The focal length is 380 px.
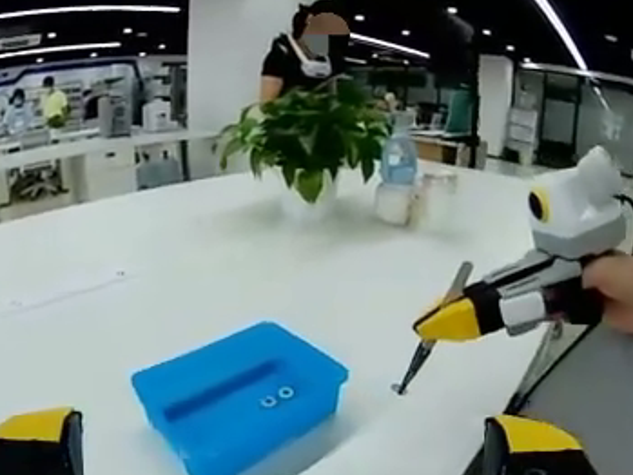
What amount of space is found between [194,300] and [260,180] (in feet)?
2.595

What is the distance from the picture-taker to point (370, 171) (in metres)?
0.854

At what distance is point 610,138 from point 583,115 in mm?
549

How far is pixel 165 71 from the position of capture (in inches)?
202.53

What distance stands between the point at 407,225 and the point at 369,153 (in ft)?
0.637

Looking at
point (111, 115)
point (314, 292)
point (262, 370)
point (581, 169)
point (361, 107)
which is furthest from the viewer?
point (111, 115)

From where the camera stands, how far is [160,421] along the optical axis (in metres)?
0.259

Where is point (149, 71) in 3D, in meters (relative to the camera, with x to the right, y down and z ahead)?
(-2.512, -2.542, 5.045)

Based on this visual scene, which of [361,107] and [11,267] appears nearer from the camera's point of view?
[11,267]

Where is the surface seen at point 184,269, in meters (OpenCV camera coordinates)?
(-0.229, 0.056, 0.636)

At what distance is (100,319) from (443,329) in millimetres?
444

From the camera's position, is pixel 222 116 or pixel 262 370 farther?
pixel 222 116

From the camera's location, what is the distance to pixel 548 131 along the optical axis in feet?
16.279

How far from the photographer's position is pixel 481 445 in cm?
30.1

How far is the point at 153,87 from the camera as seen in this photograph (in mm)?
5054

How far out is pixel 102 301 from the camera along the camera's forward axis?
511 mm

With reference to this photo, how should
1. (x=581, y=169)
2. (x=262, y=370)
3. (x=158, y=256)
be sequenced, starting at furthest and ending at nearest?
(x=158, y=256)
(x=262, y=370)
(x=581, y=169)

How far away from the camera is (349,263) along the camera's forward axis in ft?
2.250

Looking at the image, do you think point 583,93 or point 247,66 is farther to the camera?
point 583,93

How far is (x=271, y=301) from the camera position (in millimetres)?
550

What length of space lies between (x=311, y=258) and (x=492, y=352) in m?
0.368

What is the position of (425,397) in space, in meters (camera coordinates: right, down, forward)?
(0.117, 0.169, 0.369)

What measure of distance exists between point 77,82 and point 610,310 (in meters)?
6.283
